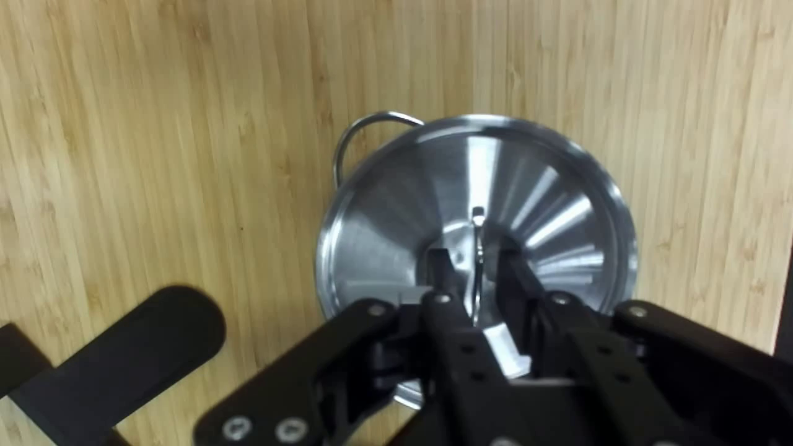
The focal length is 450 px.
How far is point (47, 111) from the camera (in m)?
0.239
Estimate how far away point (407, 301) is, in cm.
13.5
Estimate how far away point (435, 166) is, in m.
0.177
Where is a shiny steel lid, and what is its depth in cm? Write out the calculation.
Location: (480, 180)
Endpoints: (338, 190), (633, 285)
Apparent size = √((633 - 338)² + (285 - 190)²) = 310 px
True size ≈ 12.0 cm
Distance = focal length × true size / apparent size = 450 × 12.0 / 310 = 17.4 cm
